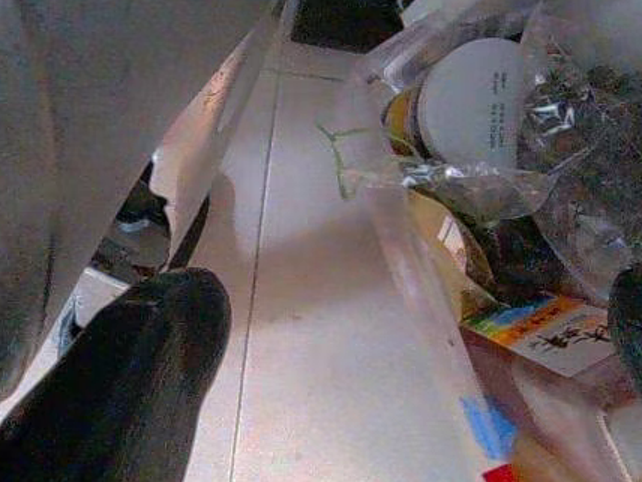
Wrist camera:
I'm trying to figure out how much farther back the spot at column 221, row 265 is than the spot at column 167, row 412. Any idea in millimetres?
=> 503mm
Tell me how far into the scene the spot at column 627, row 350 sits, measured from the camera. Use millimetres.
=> 96mm
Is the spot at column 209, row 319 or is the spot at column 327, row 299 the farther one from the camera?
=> the spot at column 327, row 299
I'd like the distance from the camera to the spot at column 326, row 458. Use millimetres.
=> 539mm
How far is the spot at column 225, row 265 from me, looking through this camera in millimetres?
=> 575mm
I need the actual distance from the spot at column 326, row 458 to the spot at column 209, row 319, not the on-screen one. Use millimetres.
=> 487mm
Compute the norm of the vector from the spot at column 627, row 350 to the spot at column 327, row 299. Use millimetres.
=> 487mm
